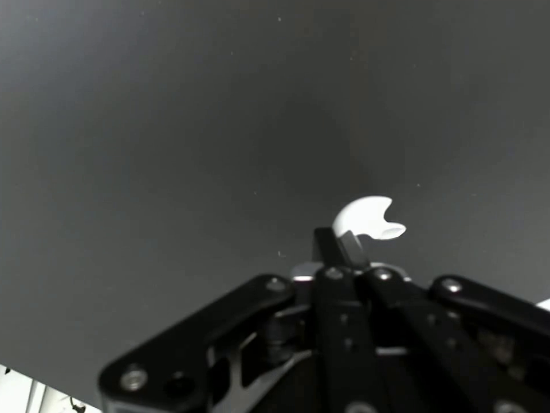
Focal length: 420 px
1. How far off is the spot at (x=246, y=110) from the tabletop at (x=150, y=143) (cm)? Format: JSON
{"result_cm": 6.3}
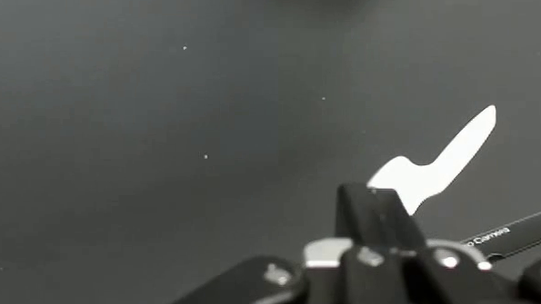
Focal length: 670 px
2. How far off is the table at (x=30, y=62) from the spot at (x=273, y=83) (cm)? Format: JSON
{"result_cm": 14.4}
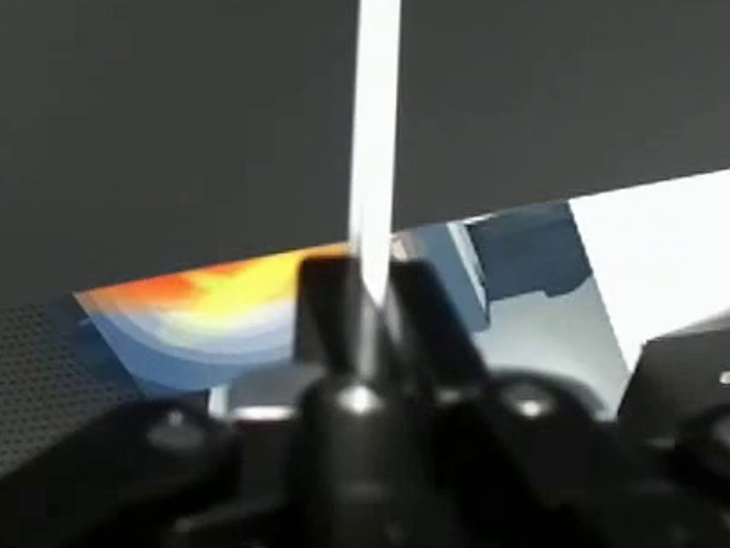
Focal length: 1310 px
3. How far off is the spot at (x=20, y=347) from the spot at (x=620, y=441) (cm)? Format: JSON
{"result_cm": 96.9}
